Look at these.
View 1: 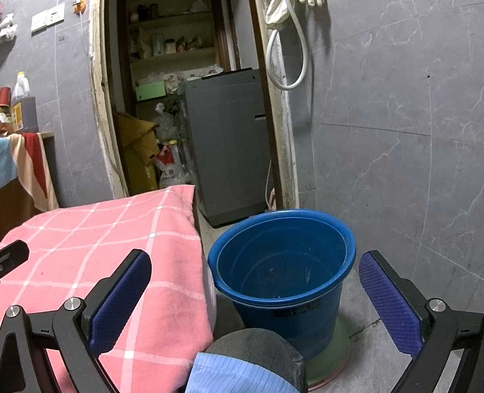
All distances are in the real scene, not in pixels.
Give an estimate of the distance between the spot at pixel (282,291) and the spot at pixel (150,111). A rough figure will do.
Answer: about 1.79 m
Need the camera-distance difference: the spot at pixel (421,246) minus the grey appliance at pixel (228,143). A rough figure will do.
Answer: about -0.79 m
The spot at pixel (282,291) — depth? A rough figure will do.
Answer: about 0.63 m
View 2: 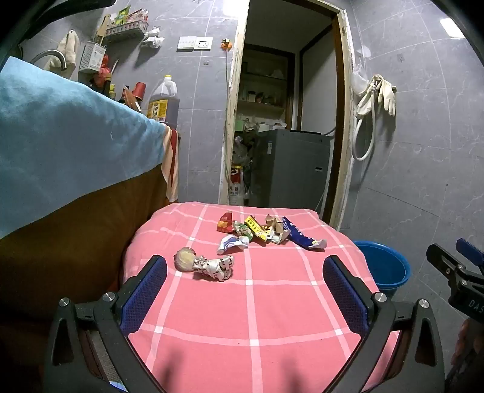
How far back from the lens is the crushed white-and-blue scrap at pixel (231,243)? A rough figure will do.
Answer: about 0.32 m
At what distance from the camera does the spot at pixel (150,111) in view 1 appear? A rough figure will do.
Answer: about 1.87 m
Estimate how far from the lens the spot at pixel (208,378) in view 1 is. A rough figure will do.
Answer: about 0.18 m
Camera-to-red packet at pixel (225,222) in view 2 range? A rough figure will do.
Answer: about 0.41 m
